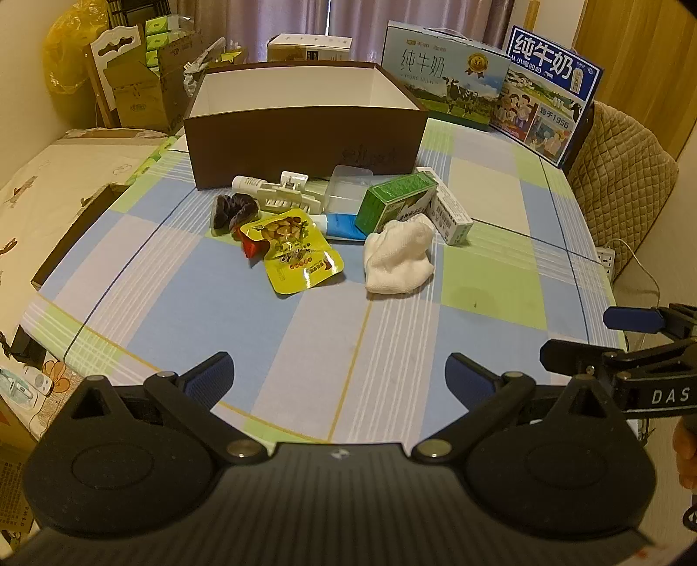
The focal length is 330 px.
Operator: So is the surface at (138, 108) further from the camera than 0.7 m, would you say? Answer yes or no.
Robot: Yes
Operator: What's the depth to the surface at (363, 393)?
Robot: Measured from the camera, the surface at (363, 393) is 28.0 cm away.
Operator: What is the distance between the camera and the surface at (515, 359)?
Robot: The surface at (515, 359) has a depth from the camera of 31.2 cm.
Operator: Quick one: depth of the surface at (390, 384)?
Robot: The surface at (390, 384) lies at roughly 28.8 cm from the camera.
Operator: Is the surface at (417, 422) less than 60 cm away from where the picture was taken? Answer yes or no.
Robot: Yes
